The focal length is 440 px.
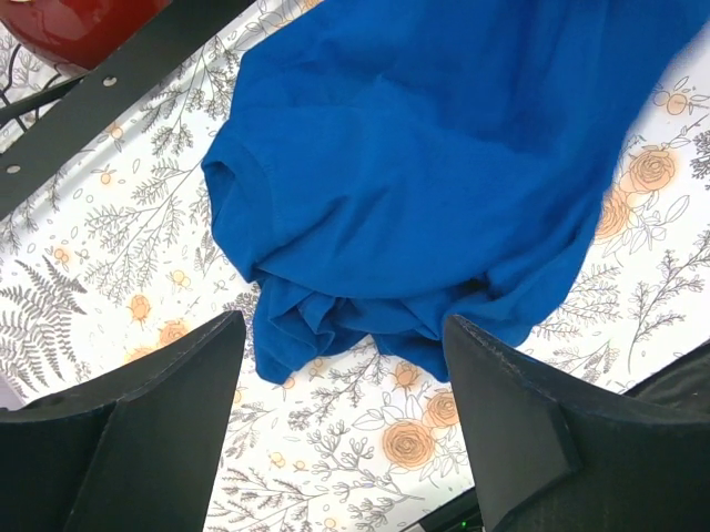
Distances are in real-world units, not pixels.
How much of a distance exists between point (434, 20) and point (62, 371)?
1.317 ft

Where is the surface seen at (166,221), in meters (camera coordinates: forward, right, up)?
(0.340, -0.141, 0.038)

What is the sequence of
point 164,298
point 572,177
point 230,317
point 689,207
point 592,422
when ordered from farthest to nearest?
point 164,298, point 689,207, point 572,177, point 230,317, point 592,422

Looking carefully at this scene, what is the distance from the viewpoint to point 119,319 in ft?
1.18

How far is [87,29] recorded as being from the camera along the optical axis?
0.853 feet

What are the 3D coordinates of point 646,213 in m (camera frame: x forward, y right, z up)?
(0.284, 0.198, 0.037)

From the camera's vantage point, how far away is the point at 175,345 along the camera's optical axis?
0.11m

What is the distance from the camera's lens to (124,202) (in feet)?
1.13

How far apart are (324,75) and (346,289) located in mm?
135

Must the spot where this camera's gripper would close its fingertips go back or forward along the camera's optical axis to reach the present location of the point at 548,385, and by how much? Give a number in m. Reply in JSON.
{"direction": "back", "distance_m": 0.065}

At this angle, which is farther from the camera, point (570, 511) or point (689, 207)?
point (689, 207)

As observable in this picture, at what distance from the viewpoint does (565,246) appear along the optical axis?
268 millimetres

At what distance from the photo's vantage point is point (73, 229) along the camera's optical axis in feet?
1.17

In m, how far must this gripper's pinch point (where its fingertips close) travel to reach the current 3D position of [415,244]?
0.11

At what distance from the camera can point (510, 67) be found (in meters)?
0.26

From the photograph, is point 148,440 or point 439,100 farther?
point 439,100

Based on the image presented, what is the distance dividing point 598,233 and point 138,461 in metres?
0.30

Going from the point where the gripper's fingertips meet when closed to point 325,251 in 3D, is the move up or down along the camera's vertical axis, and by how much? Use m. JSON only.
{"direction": "up", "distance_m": 0.029}

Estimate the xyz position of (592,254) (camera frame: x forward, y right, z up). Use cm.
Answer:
(29.3, 16.7, 1.1)

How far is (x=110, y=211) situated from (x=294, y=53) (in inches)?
7.66

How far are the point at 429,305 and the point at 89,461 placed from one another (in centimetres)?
22.4

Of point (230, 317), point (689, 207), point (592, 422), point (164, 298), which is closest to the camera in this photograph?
point (592, 422)

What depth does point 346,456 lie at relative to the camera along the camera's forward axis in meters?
0.34

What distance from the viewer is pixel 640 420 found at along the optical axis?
0.06 meters

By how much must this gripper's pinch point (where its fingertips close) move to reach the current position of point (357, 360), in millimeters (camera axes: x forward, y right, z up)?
(181, 10, -51)

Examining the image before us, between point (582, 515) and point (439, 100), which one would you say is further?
point (439, 100)

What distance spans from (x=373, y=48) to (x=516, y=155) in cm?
10.8
